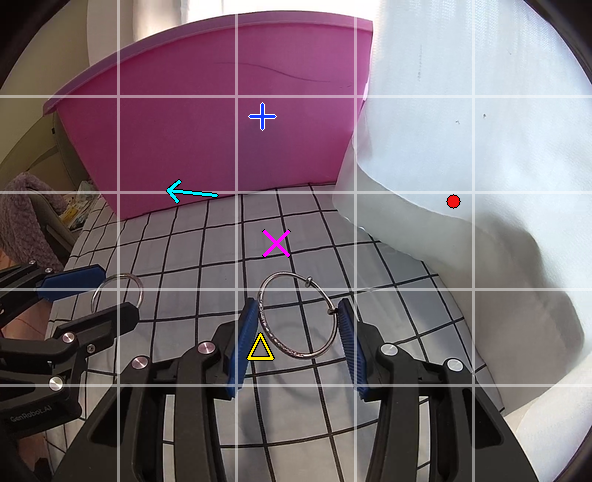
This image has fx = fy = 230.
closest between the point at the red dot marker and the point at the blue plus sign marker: The point at the red dot marker.
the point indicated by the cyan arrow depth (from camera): 22.4 cm.
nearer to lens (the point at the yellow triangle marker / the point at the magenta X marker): The point at the yellow triangle marker.
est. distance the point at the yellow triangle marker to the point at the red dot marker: 17.7 cm.
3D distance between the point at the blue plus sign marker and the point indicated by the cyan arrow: 13.4 cm.
